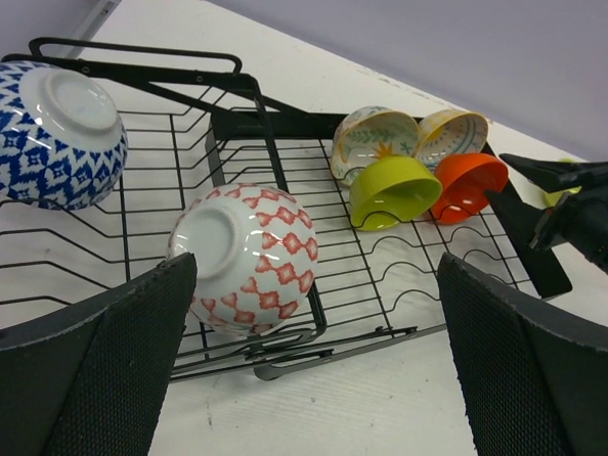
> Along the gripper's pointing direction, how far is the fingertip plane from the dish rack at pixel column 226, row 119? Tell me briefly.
Approximately 28.4 cm.
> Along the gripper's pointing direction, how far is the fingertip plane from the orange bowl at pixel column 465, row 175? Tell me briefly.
Approximately 30.7 cm.
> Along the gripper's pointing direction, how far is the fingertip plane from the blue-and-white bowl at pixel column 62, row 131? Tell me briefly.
Approximately 12.9 cm.
